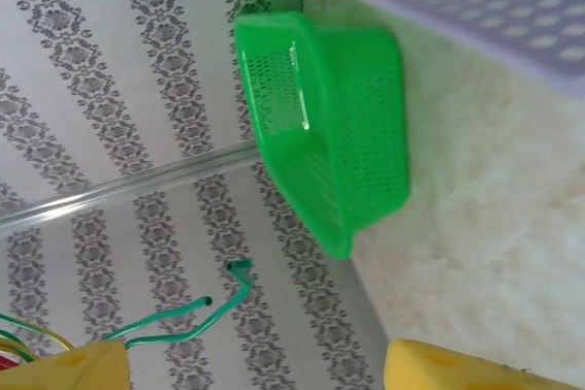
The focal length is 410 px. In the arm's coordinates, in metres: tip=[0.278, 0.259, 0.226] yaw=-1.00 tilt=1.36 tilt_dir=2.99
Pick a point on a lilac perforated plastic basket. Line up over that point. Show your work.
Lilac perforated plastic basket: pixel (515, 6)
Going straight down, the gripper lands: right of the picture
Error right in the picture ≈ -0.107 m
Error up in the picture ≈ -0.056 m
Picture right, in the arm's axes = (cos(yaw), sin(yaw)) = (cos(-1.00), sin(-1.00)) = (0.540, -0.841)
Picture up, in the arm's axes = (-sin(yaw), cos(yaw)) = (0.841, 0.540)
Move = error right × picture right + error up × picture up = -0.107 × (0.540, -0.841) + (-0.056) × (0.841, 0.540) = (-0.105, 0.060) m
New position = tip + move = (0.278, 0.259) + (-0.105, 0.060) = (0.173, 0.319) m
Distance to move = √((-0.105)² + 0.060²) = 0.121 m
Lined up to begin with (within 0.02 m)? 0.121 ≥ 0.02, so no
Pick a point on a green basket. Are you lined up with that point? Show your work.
Green basket: pixel (324, 86)
Going straight down, the gripper lands: right of the picture
Error right in the picture ≈ -0.173 m
Error up in the picture ≈ -0.195 m
Picture right, in the arm's axes = (cos(yaw), sin(yaw)) = (cos(-1.00), sin(-1.00)) = (0.540, -0.841)
Picture up, in the arm's axes = (-sin(yaw), cos(yaw)) = (0.841, 0.540)
Move = error right × picture right + error up × picture up = -0.173 × (0.540, -0.841) + (-0.195) × (0.841, 0.540) = (-0.257, 0.040) m
New position = tip + move = (0.278, 0.259) + (-0.257, 0.040) = (0.021, 0.299) m
Distance to move = √((-0.257)² + 0.040²) = 0.260 m
Lined up (within 0.02 m)? 0.260 ≥ 0.02, so no
